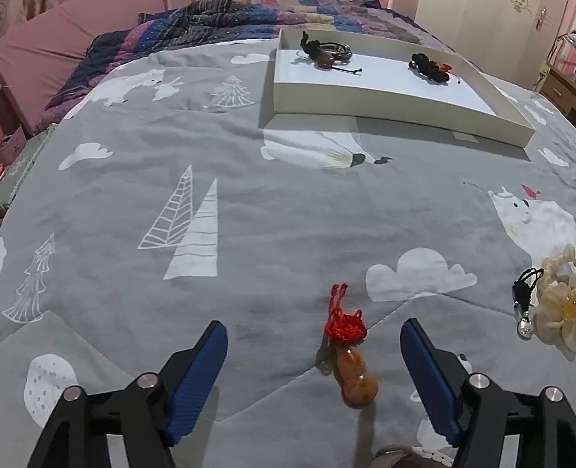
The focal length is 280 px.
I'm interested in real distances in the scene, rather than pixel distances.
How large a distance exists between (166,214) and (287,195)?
0.09 meters

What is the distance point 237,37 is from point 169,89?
3.523ft

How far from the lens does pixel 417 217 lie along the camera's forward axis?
19.5 cm

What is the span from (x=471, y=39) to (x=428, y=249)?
2760 mm

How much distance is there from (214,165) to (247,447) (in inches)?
7.78

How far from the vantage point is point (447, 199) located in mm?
207

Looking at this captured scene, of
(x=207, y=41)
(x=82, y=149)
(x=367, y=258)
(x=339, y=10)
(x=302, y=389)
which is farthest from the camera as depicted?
(x=339, y=10)

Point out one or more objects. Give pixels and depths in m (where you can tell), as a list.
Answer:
- red knotted cord (344, 325)
- black scrunchie (429, 66): 0.351 m
- black-corded charm (523, 304): 0.148 m
- white tray (387, 96): 0.247 m
- brown bead bracelet (325, 55)
- amber gourd pendant (357, 380): 0.128 m

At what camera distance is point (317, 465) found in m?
0.10

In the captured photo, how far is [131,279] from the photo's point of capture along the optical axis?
163 millimetres

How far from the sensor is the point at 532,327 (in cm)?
14.0

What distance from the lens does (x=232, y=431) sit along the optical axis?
116 mm

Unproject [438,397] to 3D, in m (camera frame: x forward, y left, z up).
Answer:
(0.068, -0.045, -0.050)

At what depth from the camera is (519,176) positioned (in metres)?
0.24

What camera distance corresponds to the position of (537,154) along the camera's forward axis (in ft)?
0.90

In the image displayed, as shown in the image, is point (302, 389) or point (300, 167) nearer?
point (302, 389)

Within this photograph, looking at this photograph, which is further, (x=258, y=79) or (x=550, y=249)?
(x=258, y=79)

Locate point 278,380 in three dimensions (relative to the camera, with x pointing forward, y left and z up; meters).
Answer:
(0.133, 0.006, -0.074)
